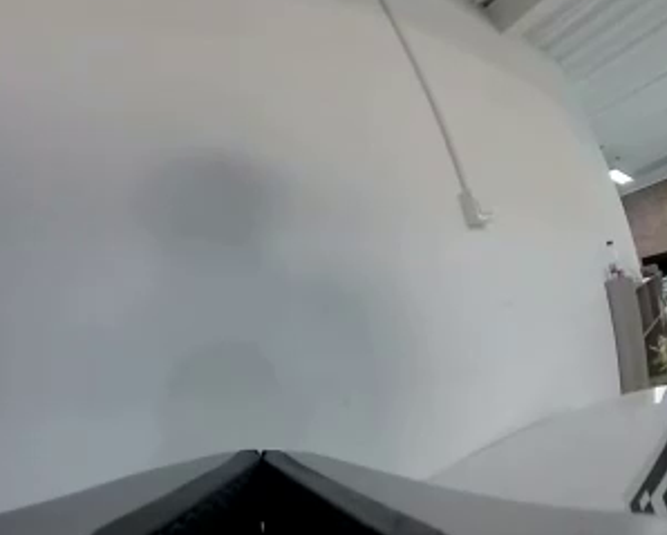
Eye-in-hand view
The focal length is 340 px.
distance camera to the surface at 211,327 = 49.6 cm
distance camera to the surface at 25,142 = 40.0 cm
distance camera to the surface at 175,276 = 48.5 cm
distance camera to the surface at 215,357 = 48.8 cm
